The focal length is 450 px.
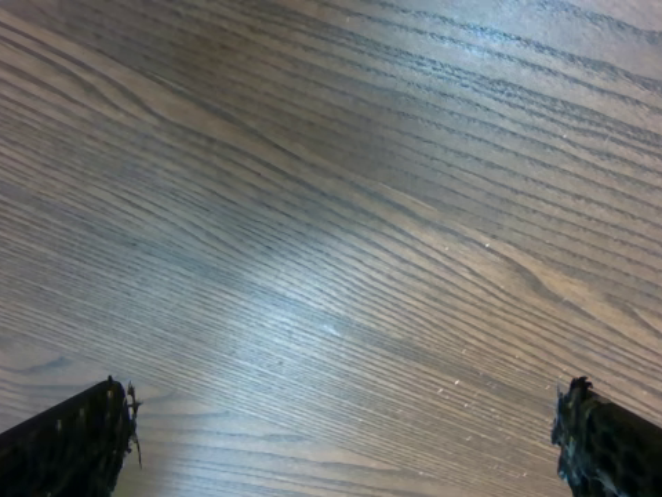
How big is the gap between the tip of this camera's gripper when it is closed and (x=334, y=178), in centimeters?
12.2

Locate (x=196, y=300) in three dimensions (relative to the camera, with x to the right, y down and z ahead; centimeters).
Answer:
(-6.8, 2.6, 23.0)

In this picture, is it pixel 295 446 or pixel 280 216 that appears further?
pixel 295 446

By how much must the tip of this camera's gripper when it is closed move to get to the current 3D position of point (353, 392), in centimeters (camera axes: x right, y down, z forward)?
(1.0, 4.9, 16.2)

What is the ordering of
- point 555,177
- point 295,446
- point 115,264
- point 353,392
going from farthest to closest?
point 295,446 → point 353,392 → point 115,264 → point 555,177

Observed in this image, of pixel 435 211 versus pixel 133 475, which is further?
pixel 133 475

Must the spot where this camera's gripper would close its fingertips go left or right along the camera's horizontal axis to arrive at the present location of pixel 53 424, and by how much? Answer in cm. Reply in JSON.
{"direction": "left", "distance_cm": 4.9}

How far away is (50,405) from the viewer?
0.27 m

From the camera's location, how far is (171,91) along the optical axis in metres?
0.18

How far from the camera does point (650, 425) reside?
73mm

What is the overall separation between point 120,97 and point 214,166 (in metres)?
0.04

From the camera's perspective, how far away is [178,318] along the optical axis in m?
0.24

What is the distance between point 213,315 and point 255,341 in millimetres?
27

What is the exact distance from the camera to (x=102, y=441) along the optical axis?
0.288ft

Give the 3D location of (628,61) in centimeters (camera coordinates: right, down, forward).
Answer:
(11.9, -7.5, 17.3)

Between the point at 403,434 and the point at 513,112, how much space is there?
195mm

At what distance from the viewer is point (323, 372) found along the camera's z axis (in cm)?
25.1

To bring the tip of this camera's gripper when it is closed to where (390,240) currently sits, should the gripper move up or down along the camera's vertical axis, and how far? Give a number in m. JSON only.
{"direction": "up", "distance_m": 0.038}

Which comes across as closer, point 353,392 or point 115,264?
point 115,264

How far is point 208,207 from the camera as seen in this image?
8.14 inches

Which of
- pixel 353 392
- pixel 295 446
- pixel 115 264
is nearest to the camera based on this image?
pixel 115 264

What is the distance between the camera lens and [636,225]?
0.671 feet

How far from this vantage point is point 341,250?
215 mm

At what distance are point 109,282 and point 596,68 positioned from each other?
0.24m

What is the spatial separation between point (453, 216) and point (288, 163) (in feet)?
0.26

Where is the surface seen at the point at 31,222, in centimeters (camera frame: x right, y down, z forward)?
(-13.9, -1.2, 21.3)

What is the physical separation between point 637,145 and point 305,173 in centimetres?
14.5
